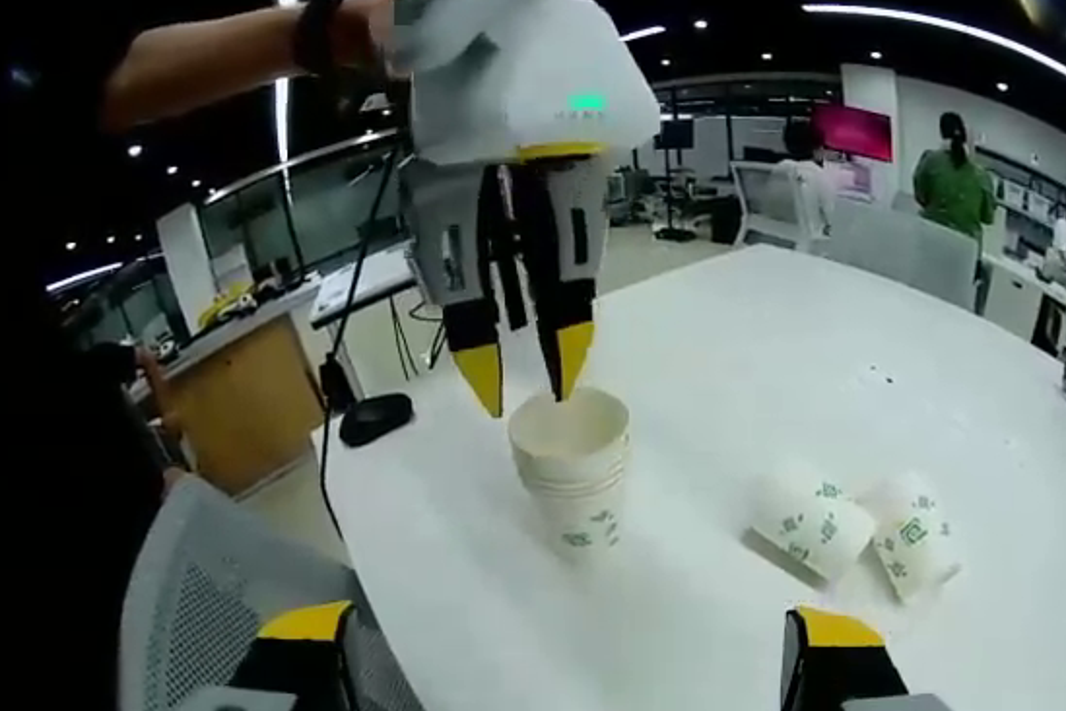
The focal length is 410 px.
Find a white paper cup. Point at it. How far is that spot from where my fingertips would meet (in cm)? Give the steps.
Where the fingertips would meet: pixel (601, 577), depth ≈ 12.8 cm
White paper cup: pixel (564, 441), depth ≈ 25.3 cm
Ahead = object depth - fingertip depth = 25.3 - 12.8 = 12.5 cm
Right of the fingertips ≈ -1.3 cm
Down from the fingertips ≈ -3.6 cm
Total distance = √(ahead² + right² + down²) = √(12.5² + (-1.3)² + (-3.6)²) = 13.1 cm
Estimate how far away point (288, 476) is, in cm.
156.8
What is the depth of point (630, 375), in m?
0.49
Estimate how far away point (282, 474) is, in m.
1.58
